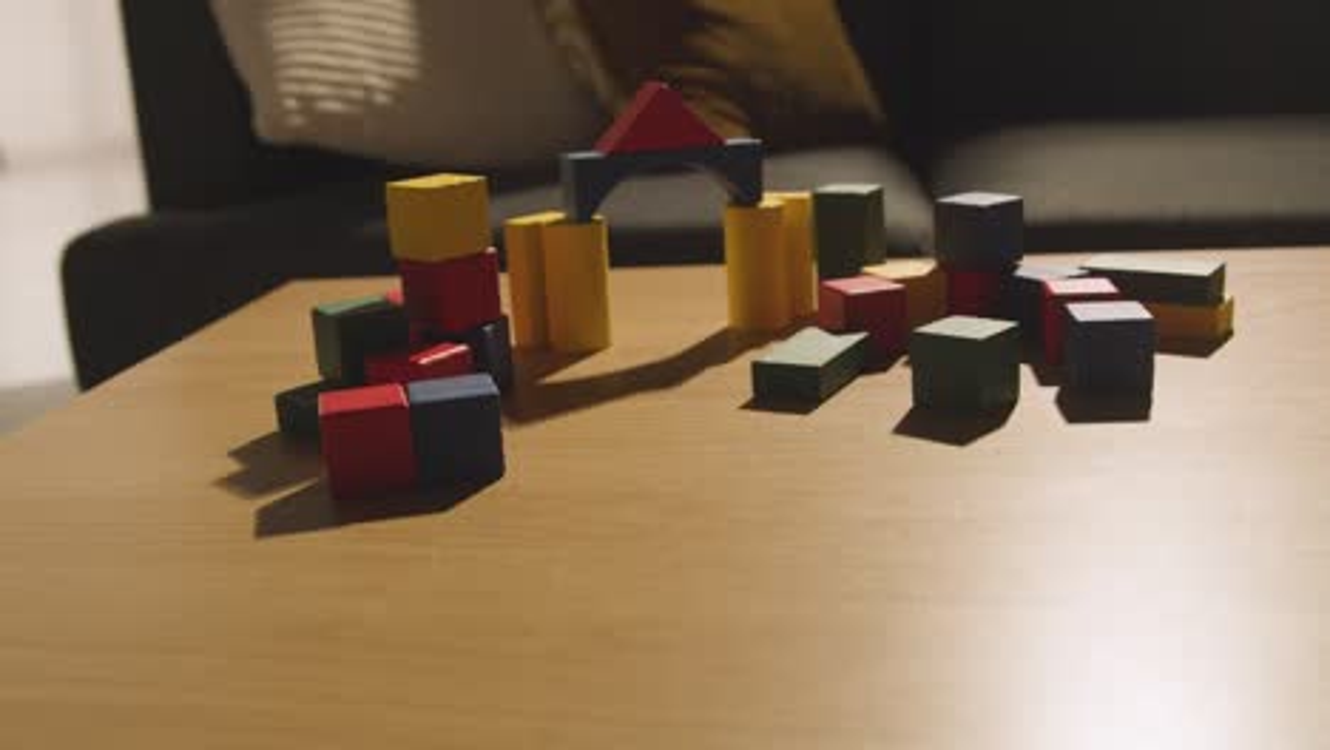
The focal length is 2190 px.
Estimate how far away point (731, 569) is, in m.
0.576
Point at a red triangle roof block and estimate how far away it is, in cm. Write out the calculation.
Location: (657, 123)
Opposite edges: (598, 140), (714, 132)
Span in the image = sqrt((714 - 598)^2 + (140 - 132)^2) = 116 px
Physical span ≈ 4.2 cm
Distance = focal length * physical span / span in the image = 2190 * 4.2 / 116 = 79.3 cm
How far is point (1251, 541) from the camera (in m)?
0.575
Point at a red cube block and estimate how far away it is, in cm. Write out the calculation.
Location: (368, 441)
Opposite edges: (362, 387), (370, 492)
Span in the image = sqrt((370 - 362)^2 + (492 - 387)^2) = 105 px
Physical span ≈ 3.1 cm
Distance = focal length * physical span / span in the image = 2190 * 3.1 / 105 = 64.7 cm
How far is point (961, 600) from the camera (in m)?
0.553
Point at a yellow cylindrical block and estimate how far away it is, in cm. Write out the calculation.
Location: (527, 276)
Opposite edges: (527, 345), (530, 214)
Span in the image = sqrt((530 - 527)^2 + (345 - 214)^2) = 131 px
Physical span ≈ 4.8 cm
Distance = focal length * physical span / span in the image = 2190 * 4.8 / 131 = 80.2 cm
